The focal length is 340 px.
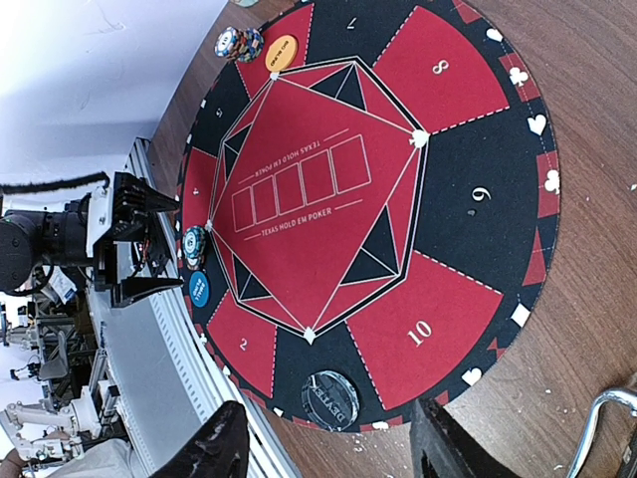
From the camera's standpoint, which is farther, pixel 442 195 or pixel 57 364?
pixel 57 364

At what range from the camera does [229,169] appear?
1.317 ft

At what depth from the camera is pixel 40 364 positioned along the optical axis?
210.3 cm

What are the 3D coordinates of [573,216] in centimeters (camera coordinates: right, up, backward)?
(16.7, 1.3, -18.3)

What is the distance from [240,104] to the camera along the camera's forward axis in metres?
0.397

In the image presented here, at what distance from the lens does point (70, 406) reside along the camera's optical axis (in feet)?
2.523

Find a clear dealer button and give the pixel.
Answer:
(330, 398)

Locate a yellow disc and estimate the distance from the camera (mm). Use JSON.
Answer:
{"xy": [282, 50], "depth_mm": 353}

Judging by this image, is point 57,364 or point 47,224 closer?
point 47,224

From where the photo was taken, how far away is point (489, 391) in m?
0.212

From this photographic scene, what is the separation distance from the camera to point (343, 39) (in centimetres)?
30.3

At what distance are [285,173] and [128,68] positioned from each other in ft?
1.425

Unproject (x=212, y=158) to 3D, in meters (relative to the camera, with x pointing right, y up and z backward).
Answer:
(-0.148, 0.103, -0.428)

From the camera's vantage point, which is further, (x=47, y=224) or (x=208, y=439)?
(x=47, y=224)

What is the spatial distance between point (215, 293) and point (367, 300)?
0.219m

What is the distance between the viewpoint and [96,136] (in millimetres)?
578

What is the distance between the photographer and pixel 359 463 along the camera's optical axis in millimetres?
273

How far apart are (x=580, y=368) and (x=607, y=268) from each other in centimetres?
7.0

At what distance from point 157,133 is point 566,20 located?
62.6 cm
